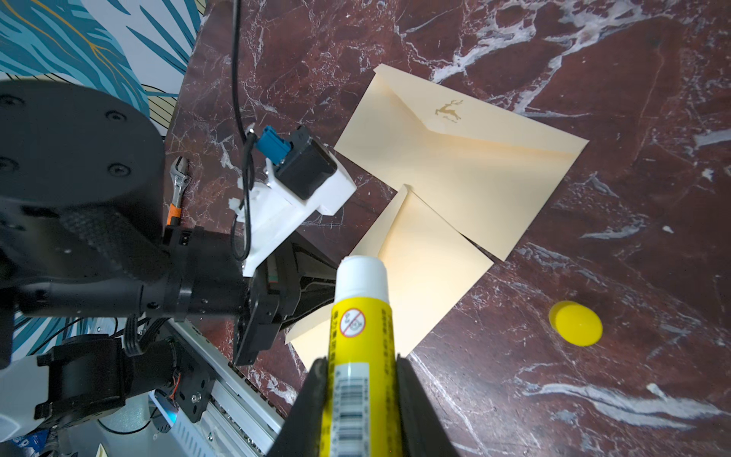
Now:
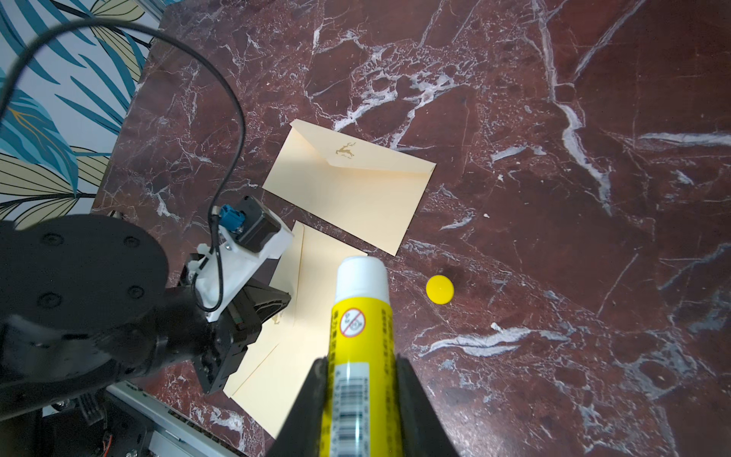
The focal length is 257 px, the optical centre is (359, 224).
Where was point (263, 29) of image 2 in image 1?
out of view
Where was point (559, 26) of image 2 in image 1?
out of view
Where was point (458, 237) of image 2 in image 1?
[611, 253]
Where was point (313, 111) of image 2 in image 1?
[405, 53]
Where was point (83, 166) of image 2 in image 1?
[154, 106]
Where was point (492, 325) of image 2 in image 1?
[650, 386]
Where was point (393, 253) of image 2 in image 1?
[502, 256]
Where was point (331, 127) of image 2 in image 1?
[429, 77]
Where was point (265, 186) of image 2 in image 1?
[337, 148]
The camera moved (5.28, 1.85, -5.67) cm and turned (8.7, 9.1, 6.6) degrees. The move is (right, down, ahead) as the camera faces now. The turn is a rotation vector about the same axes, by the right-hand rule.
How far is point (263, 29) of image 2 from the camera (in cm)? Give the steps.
Match in image 1: out of view, so can't triangulate
Depth ≈ 46.3 cm
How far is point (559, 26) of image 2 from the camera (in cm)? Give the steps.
Match in image 1: out of view, so can't triangulate
Depth ≈ 28.1 cm
